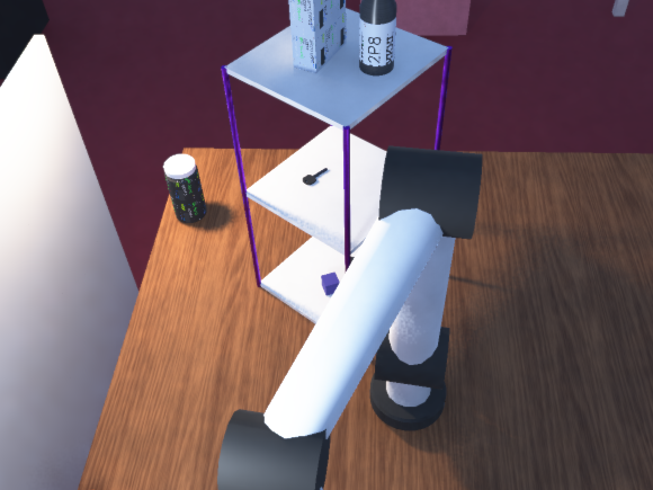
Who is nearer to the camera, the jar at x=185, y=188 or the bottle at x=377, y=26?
The bottle
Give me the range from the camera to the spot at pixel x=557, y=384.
Approximately 1.2 meters
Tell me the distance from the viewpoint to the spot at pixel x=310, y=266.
Approximately 1.3 meters
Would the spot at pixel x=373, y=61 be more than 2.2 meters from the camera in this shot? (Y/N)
N
